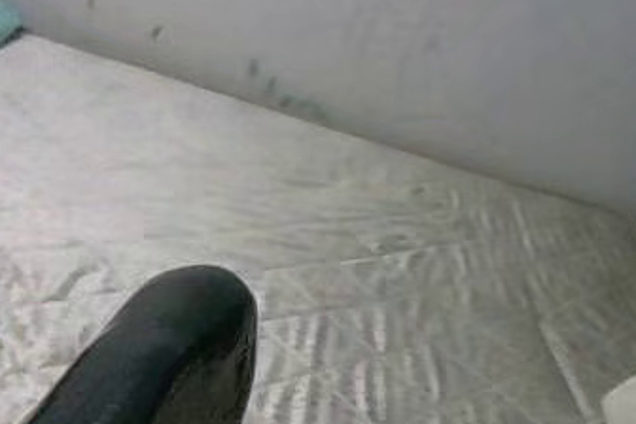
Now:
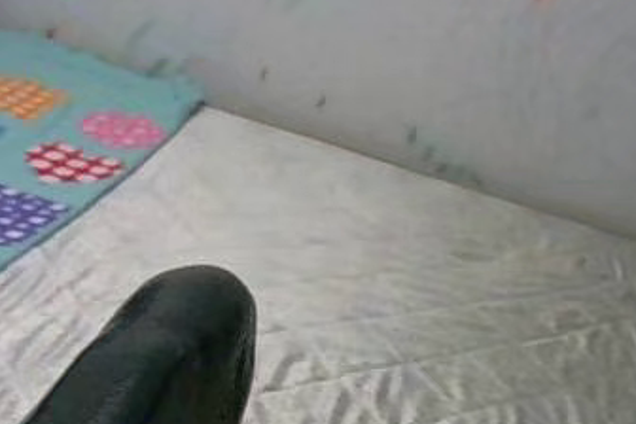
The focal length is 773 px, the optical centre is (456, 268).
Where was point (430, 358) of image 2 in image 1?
[237, 273]
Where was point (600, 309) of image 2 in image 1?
[429, 233]
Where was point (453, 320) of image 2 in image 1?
[269, 240]
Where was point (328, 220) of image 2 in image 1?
[149, 146]
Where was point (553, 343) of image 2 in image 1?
[372, 262]
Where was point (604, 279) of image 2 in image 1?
[438, 206]
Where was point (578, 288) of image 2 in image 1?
[409, 214]
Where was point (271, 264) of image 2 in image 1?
[77, 184]
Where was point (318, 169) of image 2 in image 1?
[148, 98]
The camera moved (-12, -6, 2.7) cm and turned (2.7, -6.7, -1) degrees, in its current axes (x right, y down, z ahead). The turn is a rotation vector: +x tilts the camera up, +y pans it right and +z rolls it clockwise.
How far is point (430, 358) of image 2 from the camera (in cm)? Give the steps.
Match in image 1: (237, 273)
Lens distortion: small
Corrected for the turn = (237, 273) rotated by (-2.7, 6.7, 1) degrees = (331, 306)
Shift in x = 331 − 430 = -99 px
Pixels from centre = 331 − 456 = -125 px
Depth = (focal length × move right − pixels from centre × move ahead) ÷ shift = (773 × (-12) − (-125) × 2.7) ÷ (-99) = (-9276 − (-337.5)) ÷ (-99) = -8938.5 ÷ (-99) = 90.3 cm
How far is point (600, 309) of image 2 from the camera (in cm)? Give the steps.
Match in image 1: (429, 233)
Lens distortion: small
Corrected for the turn = (429, 233) rotated by (-2.7, 6.7, 1) degrees = (520, 270)
Shift in x = 520 − 600 = -80 px
Pixels from centre = 520 − 456 = 64 px
Depth = (focal length × move right − pixels from centre × move ahead) ÷ shift = (773 × (-12) − 64 × 2.7) ÷ (-80) = (-9276 − 172.8) ÷ (-80) = -9448.8 ÷ (-80) = 118.1 cm
